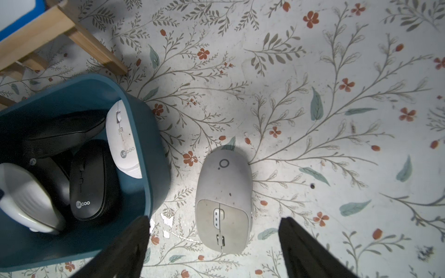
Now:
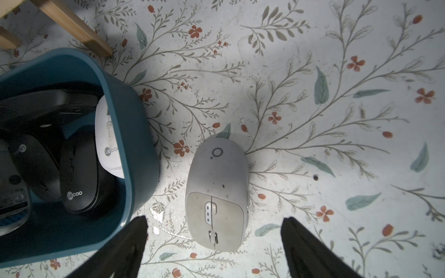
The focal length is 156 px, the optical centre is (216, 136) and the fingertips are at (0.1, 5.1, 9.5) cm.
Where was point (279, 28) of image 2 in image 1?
[278, 52]
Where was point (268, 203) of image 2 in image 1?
[270, 209]
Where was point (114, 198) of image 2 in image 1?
[118, 207]
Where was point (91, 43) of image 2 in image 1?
[109, 64]
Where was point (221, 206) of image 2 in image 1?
[228, 212]
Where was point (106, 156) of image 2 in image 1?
[122, 159]
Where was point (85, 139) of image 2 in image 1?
[94, 152]
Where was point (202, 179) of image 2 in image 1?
[211, 187]
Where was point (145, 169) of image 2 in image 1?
[159, 178]
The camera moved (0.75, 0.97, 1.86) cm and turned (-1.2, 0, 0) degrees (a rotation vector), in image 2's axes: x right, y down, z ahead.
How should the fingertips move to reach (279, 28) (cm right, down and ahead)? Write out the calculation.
Same point in image 1: (278, 52)
Lens distortion: small
Without the rotation = (278, 52) rotated by (1.2, 0, 0) degrees = (279, 48)
Parallax in y = 48 - 28 = 20 px
Pixels from centre = 48 - 136 = -88 px
Depth = (focal length · move down - pixels from centre · move ahead) / parallax = (156 · 0.97 - (-88) · 1.86) / 20 = (151.32 - (-163.68)) / 20 = 315 / 20 = 15.8 cm
Right of the camera ≈ 6.4 cm
Down from the camera ≈ -10.3 cm
From the fingertips = (right, down, depth) - fingertips = (6.4, -10.3, 15.8) - (0.1, 5.1, 9.5) = (6.3, -15.4, 6.3) cm
Is that point where the fingertips would close? no
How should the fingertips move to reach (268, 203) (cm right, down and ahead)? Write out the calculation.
Same point in image 1: (270, 209)
Lens distortion: small
Without the rotation = (270, 209) rotated by (1.2, 0, 0) degrees = (269, 205)
Parallax in y = 205 - 203 = 2 px, too small to triangulate
Depth ≈ 16.9 cm
Right of the camera ≈ 5.7 cm
Down from the camera ≈ 6.8 cm
From the fingertips = (right, down, depth) - fingertips = (5.7, 6.8, 16.9) - (0.1, 5.1, 9.5) = (5.6, 1.7, 7.4) cm
Is that point where the fingertips would close? no
